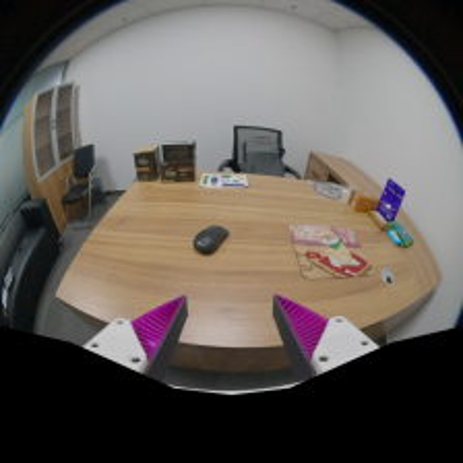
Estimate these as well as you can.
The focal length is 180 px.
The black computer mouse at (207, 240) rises 29 mm from the table.
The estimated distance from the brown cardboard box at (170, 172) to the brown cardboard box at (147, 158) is 125 mm.
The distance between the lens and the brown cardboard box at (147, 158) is 665 mm.
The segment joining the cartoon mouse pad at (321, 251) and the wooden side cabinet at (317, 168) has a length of 1136 mm.
